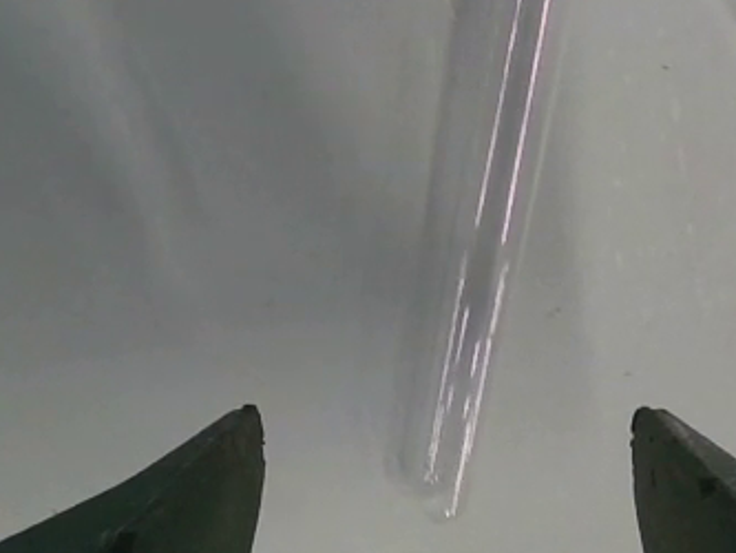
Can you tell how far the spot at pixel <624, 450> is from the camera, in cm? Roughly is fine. 20
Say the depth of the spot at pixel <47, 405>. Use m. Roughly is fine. 0.17
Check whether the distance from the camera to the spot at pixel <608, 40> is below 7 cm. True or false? False
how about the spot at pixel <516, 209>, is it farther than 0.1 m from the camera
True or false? True
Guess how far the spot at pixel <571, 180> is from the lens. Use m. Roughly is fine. 0.17
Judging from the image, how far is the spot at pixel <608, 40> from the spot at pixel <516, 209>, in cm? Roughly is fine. 4
